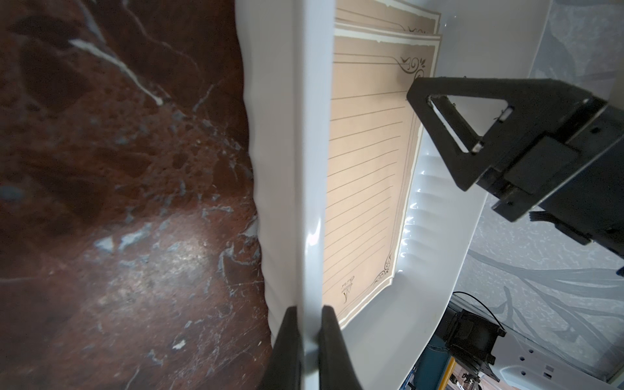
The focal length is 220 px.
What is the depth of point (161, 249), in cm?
10.4
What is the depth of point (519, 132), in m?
0.119
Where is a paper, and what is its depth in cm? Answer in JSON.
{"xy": [380, 58], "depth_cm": 15.2}
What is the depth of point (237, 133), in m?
0.111
